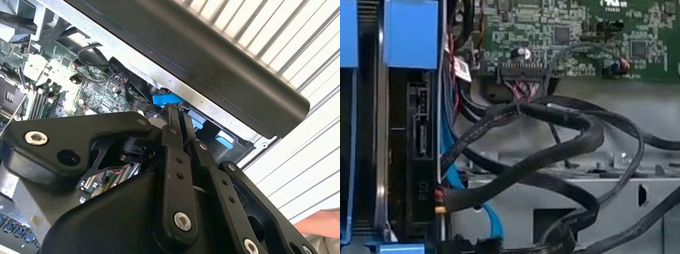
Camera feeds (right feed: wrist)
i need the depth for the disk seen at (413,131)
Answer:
18.7 cm
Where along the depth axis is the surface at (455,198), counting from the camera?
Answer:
18.4 cm
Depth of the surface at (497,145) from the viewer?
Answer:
34.8 cm
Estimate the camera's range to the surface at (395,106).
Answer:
18.6 cm
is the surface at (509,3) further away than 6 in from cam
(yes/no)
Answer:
yes
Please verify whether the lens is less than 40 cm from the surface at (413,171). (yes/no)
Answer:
yes
